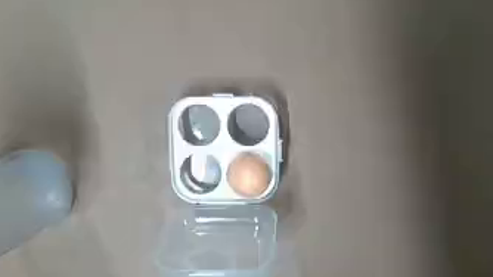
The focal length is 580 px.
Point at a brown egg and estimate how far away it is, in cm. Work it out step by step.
Pixel: (248, 174)
Endpoints: (249, 153), (249, 198)
Size in pixels = 198 - 153 = 45 px
True size ~ 4.2 cm
Depth = focal length * true size / size in pixels = 580 * 4.2 / 45 = 54.1 cm
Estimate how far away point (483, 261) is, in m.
0.583
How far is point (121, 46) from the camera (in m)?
0.564
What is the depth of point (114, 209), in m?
0.598
